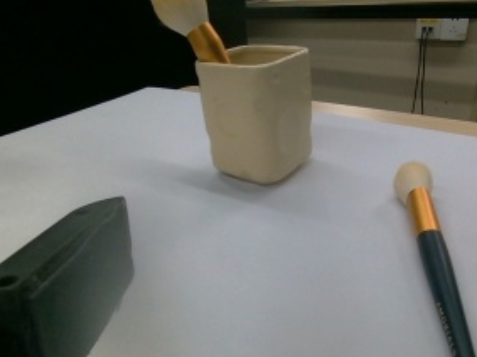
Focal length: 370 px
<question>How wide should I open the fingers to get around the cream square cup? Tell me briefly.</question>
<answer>9.5 cm</answer>
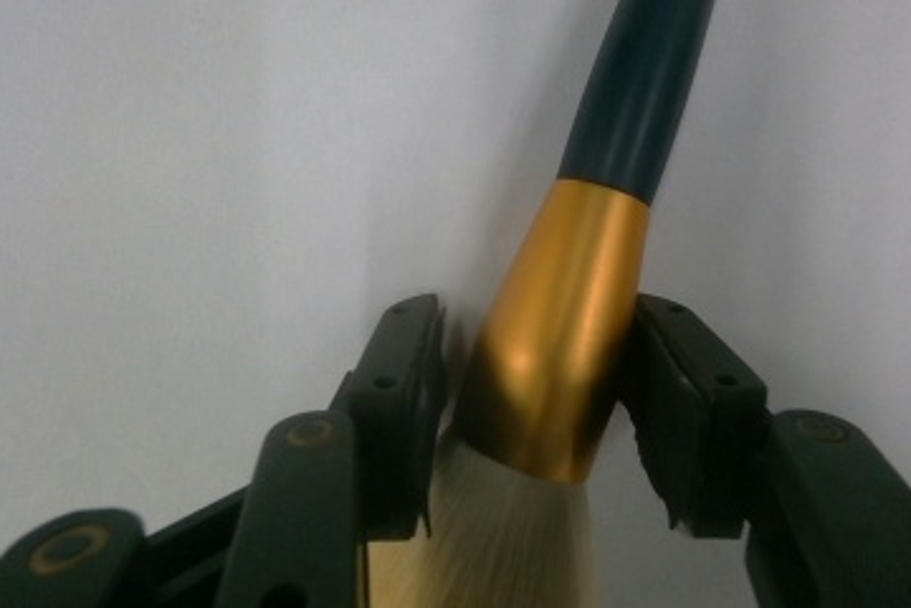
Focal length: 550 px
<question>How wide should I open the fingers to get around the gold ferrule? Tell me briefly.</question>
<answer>1.9 cm</answer>
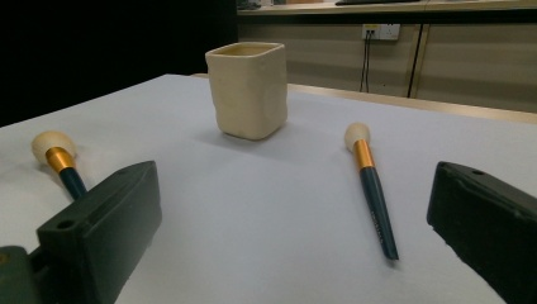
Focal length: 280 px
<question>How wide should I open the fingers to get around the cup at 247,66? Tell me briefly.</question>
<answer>9.6 cm</answer>
